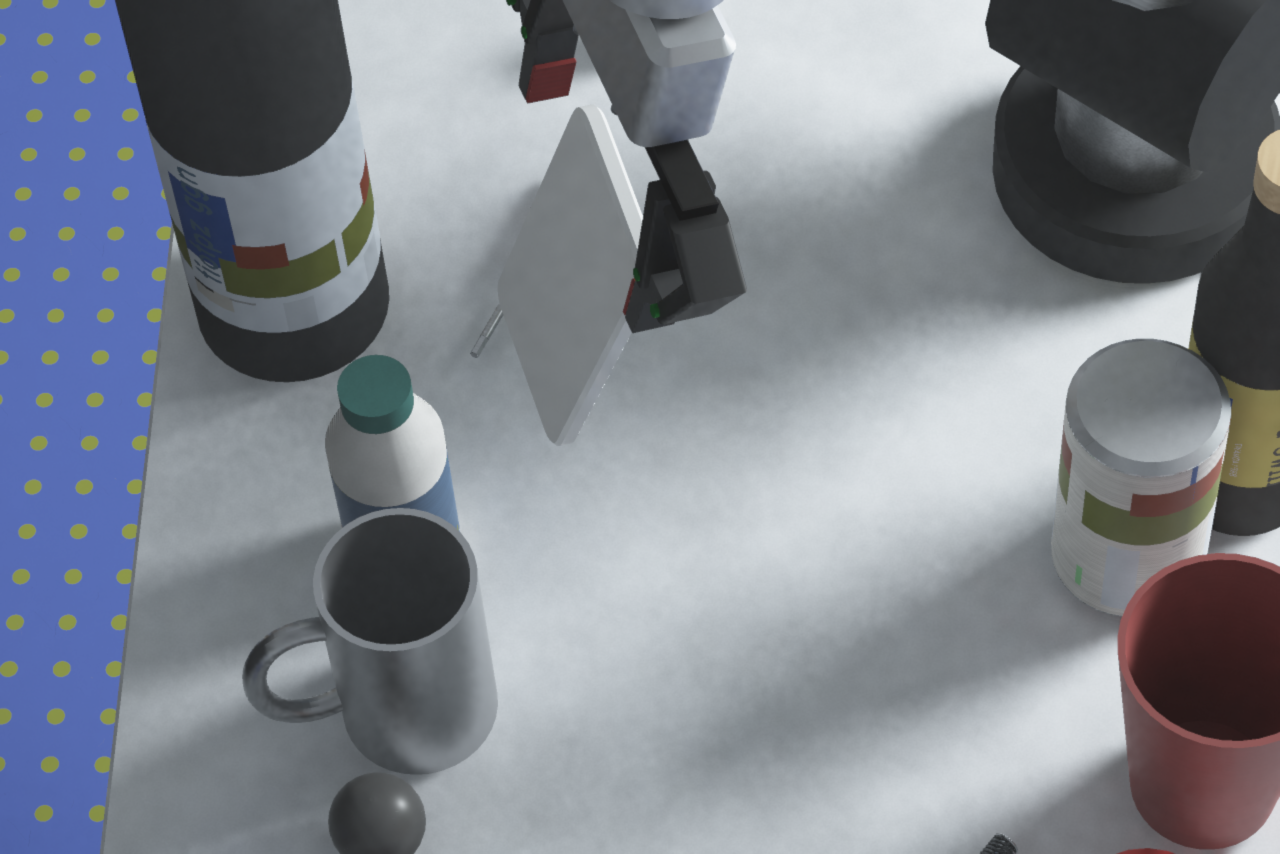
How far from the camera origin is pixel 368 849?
4.834 feet

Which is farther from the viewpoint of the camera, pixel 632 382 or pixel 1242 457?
pixel 632 382

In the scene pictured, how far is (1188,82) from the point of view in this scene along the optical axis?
1521 mm

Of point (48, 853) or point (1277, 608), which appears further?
point (48, 853)

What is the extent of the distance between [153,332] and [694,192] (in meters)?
1.420

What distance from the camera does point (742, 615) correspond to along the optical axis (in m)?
1.558

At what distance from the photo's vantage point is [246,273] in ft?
5.123

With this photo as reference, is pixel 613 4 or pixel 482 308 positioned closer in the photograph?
pixel 613 4

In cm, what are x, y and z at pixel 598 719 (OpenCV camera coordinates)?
(-1.7, 12.3, 153.4)

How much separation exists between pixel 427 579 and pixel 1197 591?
12.43 inches

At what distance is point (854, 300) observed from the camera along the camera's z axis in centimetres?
164.3

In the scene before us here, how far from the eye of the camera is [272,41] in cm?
143.8

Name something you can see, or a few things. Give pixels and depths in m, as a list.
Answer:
- cup (1208, 688): 1.499 m
- phone (573, 275): 1.253 m

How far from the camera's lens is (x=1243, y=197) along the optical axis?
1621mm

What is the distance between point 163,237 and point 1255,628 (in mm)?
1265

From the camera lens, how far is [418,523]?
147.2 cm

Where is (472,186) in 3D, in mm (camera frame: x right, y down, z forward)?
(-77, -111, 1686)

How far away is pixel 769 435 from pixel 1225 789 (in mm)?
284
